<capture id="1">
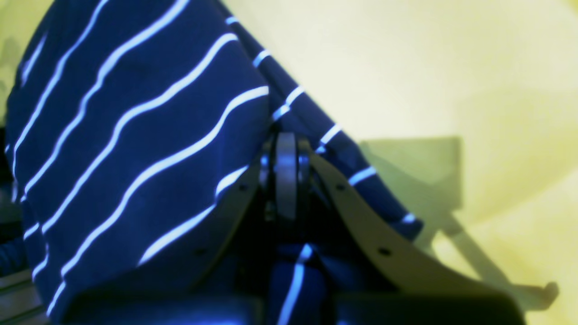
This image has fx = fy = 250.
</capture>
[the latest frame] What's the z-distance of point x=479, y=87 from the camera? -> 10.1 cm
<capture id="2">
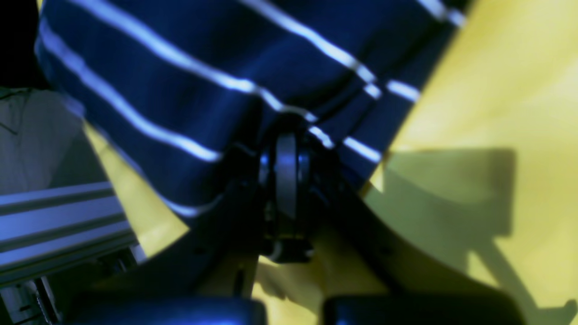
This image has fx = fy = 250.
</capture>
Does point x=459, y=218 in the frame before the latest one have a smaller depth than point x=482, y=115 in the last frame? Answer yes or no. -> no
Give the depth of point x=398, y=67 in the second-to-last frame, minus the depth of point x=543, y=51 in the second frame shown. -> 3.0 cm
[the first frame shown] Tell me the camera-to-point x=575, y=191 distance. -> 9.4 cm
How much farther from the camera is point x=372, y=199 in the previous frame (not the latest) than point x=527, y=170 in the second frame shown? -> 3.2 cm
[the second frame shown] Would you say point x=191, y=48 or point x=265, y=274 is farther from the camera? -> point x=265, y=274
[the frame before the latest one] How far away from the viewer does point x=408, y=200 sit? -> 11.5 cm
